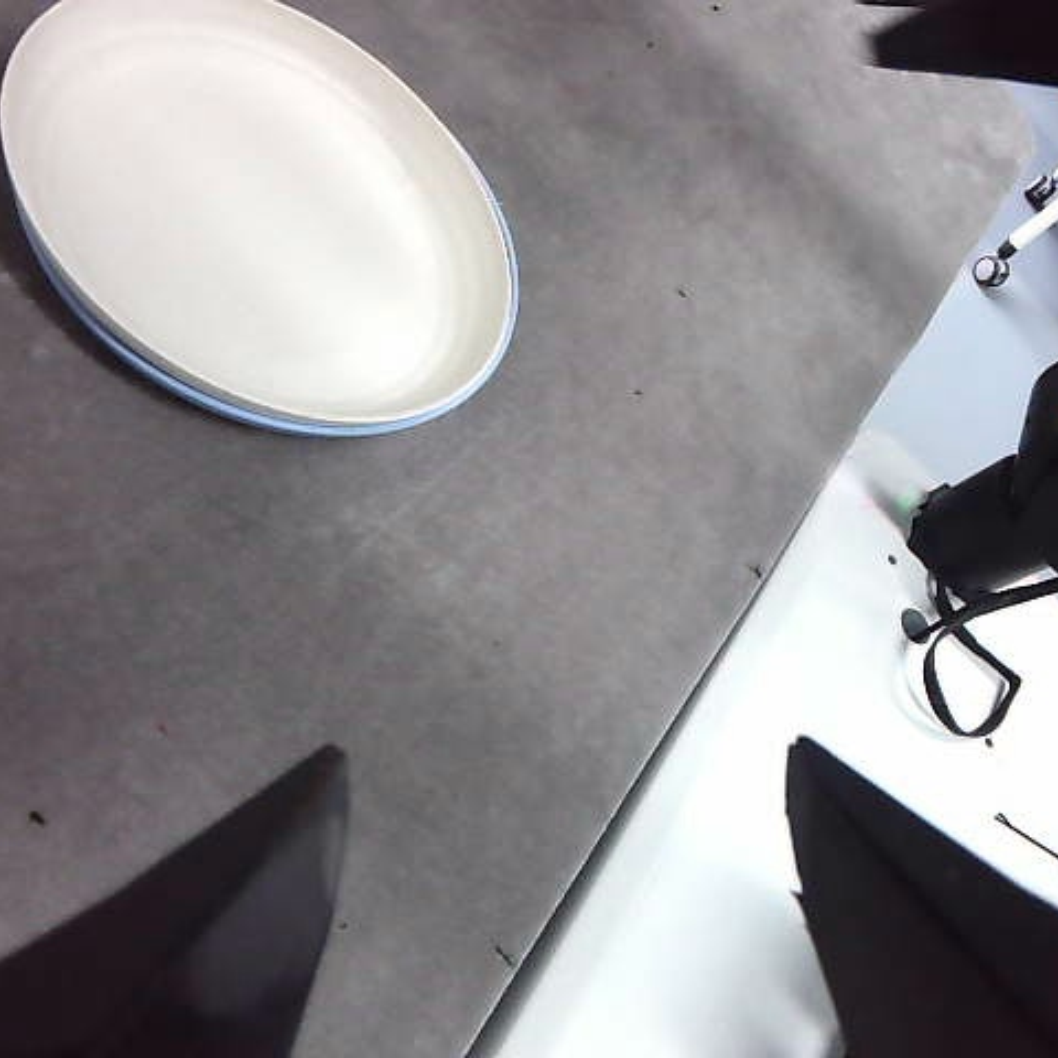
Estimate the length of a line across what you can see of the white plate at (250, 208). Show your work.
True span ≈ 19.9 cm
Edges: (25, 216), (501, 216)
Span in the image = 501 - 25 = 476 px
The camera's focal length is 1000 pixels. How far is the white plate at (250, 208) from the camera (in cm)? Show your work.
Depth = focal length · true span / span in the image = 1000 · 19.9 / 476 = 41.8 cm
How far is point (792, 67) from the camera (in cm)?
69.6
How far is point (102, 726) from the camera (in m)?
0.315
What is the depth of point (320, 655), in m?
0.361
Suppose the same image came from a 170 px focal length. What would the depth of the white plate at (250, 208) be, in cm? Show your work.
Depth = focal length · true span / span in the image = 170 · 19.9 / 476 = 7.1 cm
